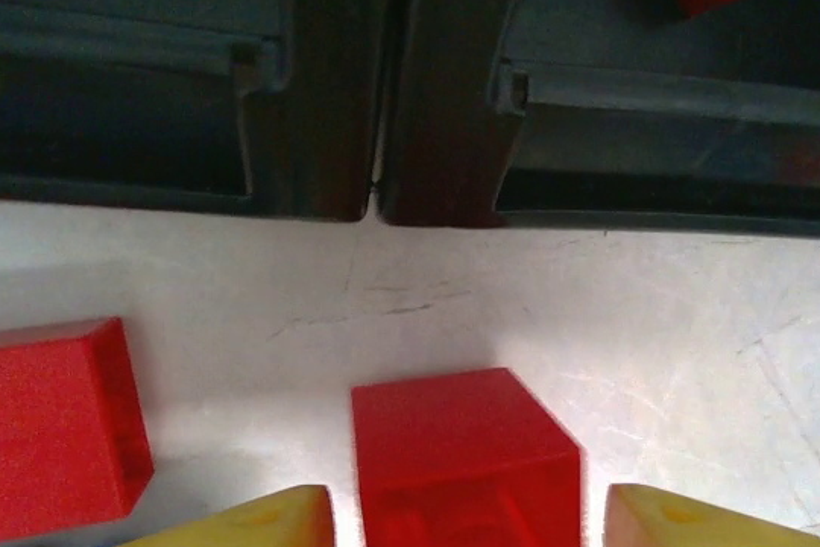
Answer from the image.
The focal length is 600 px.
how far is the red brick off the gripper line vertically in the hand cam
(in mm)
up by 17
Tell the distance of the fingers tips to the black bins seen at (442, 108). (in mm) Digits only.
62
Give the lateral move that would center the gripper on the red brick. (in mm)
left by 1
